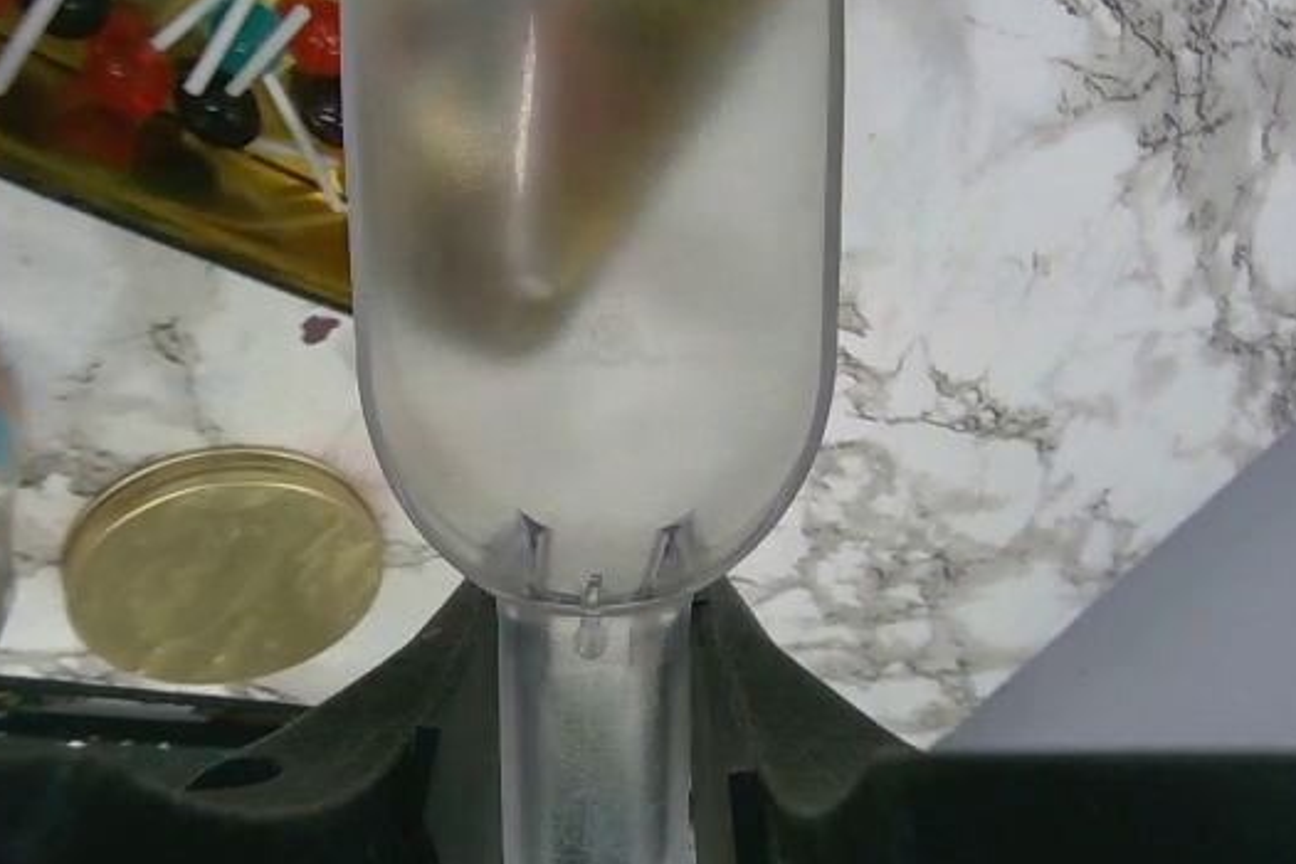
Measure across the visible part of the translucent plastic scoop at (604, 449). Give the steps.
Physical span ≈ 5.2 cm
Opposite edges: (378, 449), (810, 449)
Apparent span = 810 - 378 = 432 px
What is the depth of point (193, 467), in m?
0.248
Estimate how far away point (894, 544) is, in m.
0.409
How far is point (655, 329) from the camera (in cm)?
10.9
